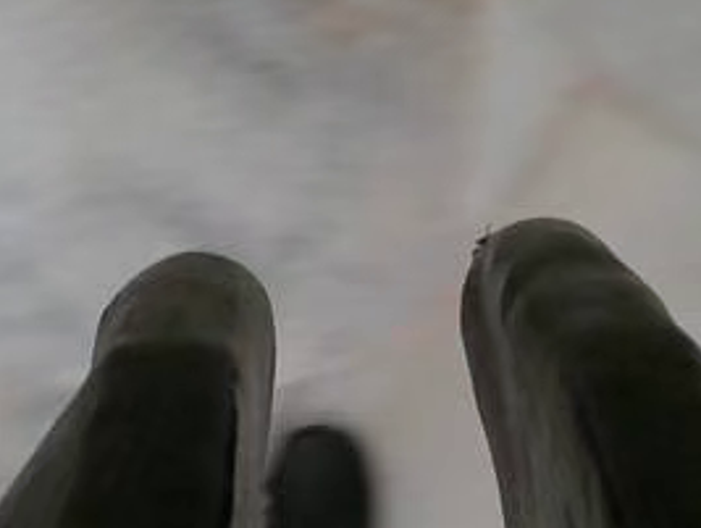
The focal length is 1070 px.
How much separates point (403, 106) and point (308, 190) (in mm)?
74

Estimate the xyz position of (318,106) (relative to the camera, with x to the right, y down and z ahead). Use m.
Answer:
(-0.019, -0.091, 0.632)

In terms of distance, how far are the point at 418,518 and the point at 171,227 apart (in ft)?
0.743

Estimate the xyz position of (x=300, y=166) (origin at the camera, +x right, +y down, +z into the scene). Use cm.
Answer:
(-2.9, -5.6, 63.1)

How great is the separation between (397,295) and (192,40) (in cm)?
19.1

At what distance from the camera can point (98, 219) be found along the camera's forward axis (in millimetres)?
634

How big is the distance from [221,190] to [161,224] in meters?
0.041

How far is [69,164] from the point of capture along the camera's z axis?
2.084ft

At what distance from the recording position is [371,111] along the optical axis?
63.1 cm

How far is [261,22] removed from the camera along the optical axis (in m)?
0.633

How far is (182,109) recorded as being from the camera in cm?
63.4

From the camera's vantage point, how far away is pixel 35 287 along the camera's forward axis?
63.5 centimetres

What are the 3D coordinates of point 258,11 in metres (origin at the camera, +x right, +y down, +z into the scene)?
(-0.054, -0.146, 0.633)

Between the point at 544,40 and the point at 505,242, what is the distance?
1.789 feet

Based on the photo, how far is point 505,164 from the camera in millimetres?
628

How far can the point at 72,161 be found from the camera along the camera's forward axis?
635mm

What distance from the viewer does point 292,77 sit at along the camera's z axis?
63.2 cm
